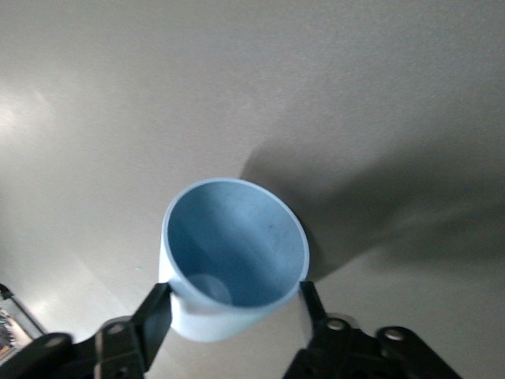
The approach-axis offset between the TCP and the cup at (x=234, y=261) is 35 millimeters.
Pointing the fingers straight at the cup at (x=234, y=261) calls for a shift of 3 millimeters left and 15 millimeters up.
